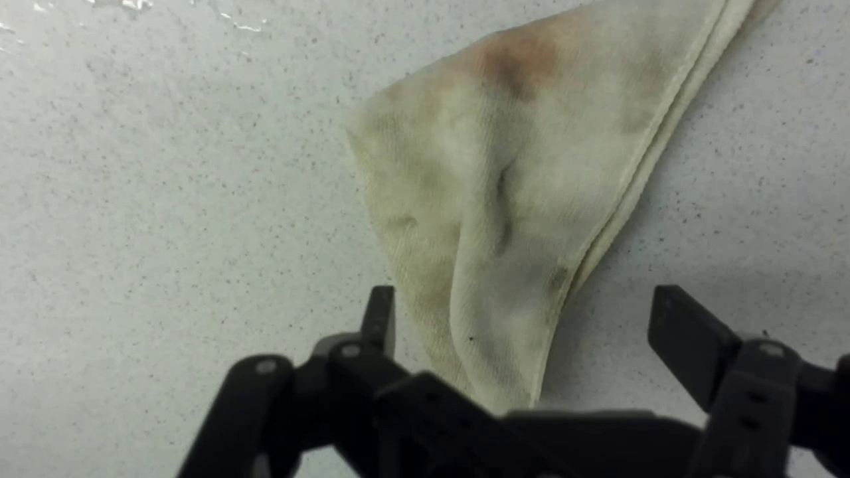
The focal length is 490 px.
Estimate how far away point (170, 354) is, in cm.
32.3
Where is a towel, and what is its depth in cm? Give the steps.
Pixel: (509, 143)
Opposite edges: (413, 74), (633, 206)
Size in pixels = sqrt((633 - 413)**2 + (206 - 74)**2) = 257 px
Physical size ~ 13.3 cm
Distance from the camera = focal length * physical size / size in pixels = 490 * 13.3 / 257 = 25.4 cm
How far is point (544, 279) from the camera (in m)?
0.28
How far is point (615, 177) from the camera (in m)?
0.25
